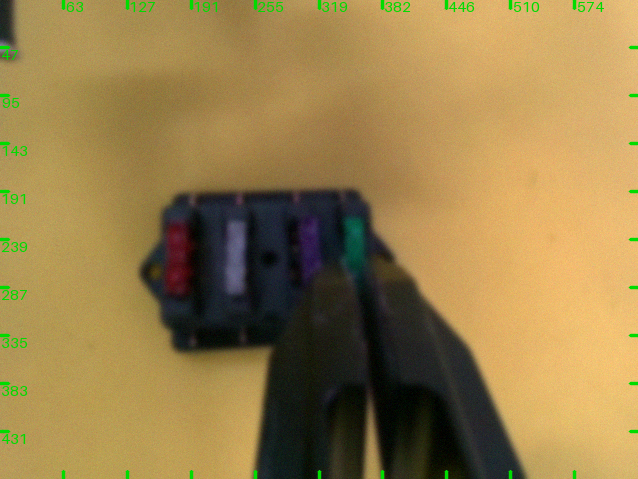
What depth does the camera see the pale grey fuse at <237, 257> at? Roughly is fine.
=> I'd estimate 4 in.
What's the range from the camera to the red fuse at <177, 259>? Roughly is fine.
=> It's about 4 in away.
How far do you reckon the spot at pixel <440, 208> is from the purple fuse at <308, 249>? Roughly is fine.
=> It's about 2 in.
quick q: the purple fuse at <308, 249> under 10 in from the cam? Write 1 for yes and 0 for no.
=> 1
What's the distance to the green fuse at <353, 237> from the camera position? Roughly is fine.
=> Estimated at 4 in.
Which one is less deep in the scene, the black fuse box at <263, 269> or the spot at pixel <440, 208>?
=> That's the black fuse box at <263, 269>.
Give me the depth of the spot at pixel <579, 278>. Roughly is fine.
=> Close to 5 in.
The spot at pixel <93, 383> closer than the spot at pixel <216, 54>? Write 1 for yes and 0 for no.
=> 1
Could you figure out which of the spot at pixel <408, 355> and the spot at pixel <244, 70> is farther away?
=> That would be the spot at pixel <244, 70>.
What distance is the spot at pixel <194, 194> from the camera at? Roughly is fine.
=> Close to 5 in.
